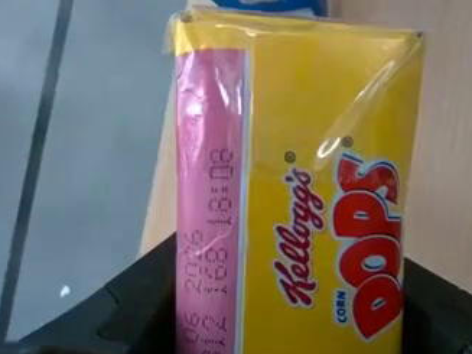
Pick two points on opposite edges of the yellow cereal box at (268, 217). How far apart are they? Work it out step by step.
True size ≈ 3.4 cm
Endpoints: (178, 217), (403, 217)
Size in the image = 403 - 178 = 225 px
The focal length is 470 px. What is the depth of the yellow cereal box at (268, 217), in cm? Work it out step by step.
Depth = focal length · true size / size in the image = 470 · 3.4 / 225 = 7.1 cm
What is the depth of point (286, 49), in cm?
6.9
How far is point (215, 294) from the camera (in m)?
0.068
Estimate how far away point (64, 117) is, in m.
1.748
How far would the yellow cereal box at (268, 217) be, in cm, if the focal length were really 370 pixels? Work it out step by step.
Depth = focal length · true size / size in the image = 370 · 3.4 / 225 = 5.6 cm
